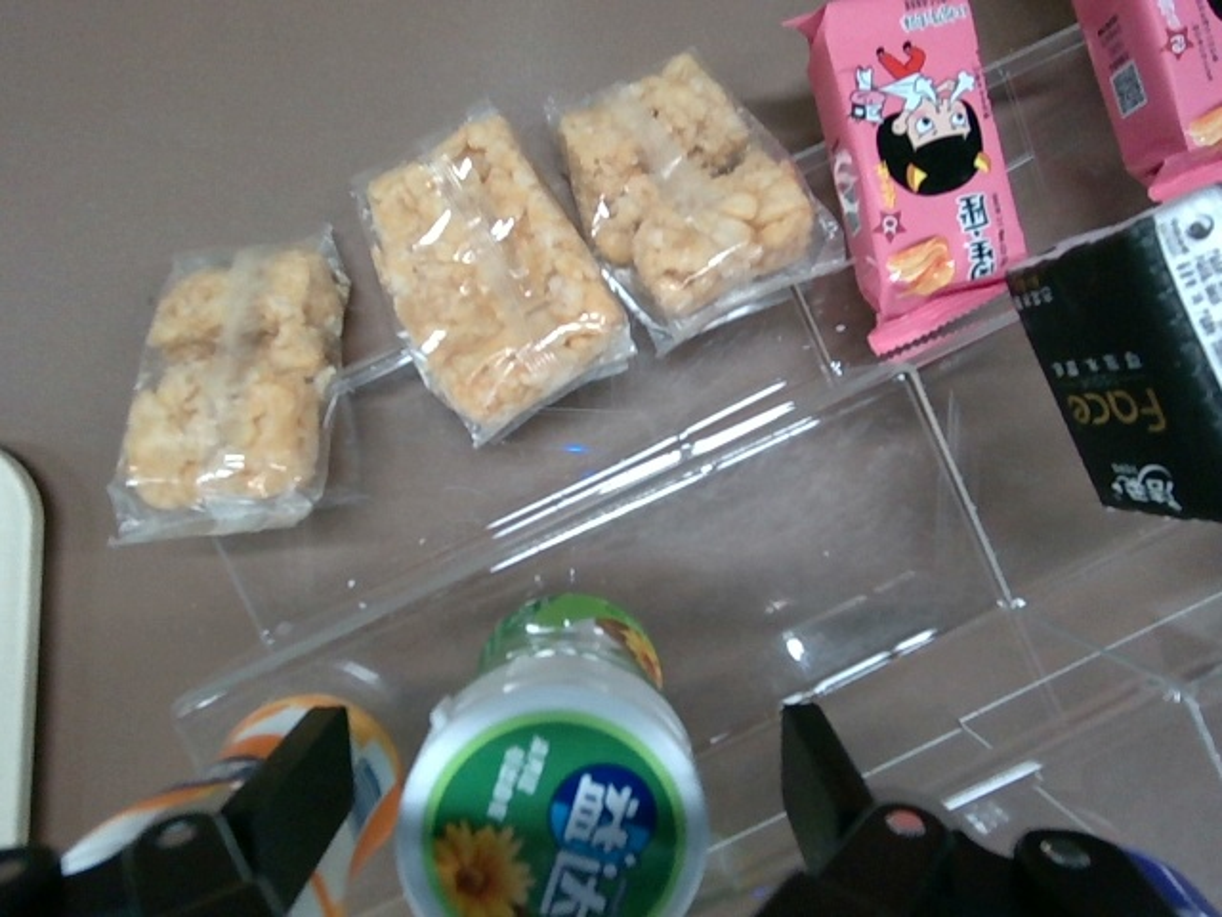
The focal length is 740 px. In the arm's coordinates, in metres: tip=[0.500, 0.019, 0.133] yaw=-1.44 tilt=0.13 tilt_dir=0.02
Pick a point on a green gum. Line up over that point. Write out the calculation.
Green gum: pixel (554, 812)
Where the gripper would land: (573, 712)
Gap right in the picture ≈ -0.002 m
Gap up in the picture ≈ -0.007 m
Picture right, in the arm's axes = (cos(yaw), sin(yaw)) = (cos(-1.44), sin(-1.44)) = (0.130, -0.991)
Picture up, in the arm's axes = (-sin(yaw), cos(yaw)) = (0.991, 0.130)
Move = gap right * picture right + gap up * picture up = -0.002 * (0.130, -0.991) + (-0.007) * (0.991, 0.130) = (-0.007, 0.001) m
Goal = tip + move = (0.500, 0.019) + (-0.007, 0.001) = (0.493, 0.020) m
Distance to move = sqrt((-0.007)^2 + 0.001^2) = 0.007 m
Lined up before the move (within 0.02 m)? 0.007 < 0.02, so yes
